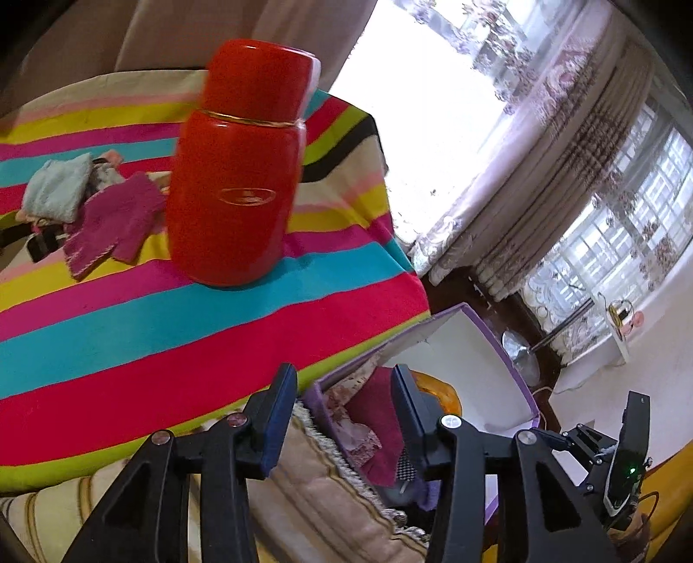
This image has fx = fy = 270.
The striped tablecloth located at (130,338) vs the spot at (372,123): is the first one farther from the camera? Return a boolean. false
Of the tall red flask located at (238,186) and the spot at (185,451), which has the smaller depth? spot at (185,451)
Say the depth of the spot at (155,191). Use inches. 9.9
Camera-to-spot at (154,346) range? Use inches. 7.5
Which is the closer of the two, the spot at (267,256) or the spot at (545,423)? spot at (267,256)
